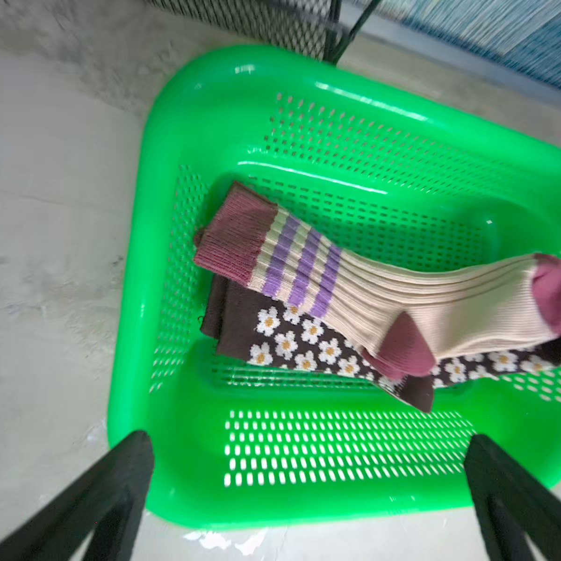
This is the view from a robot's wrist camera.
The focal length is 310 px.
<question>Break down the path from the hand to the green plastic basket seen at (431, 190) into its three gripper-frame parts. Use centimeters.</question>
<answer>10.6 centimeters to the right, then 2.0 centimeters up, then 23.4 centimeters forward</answer>
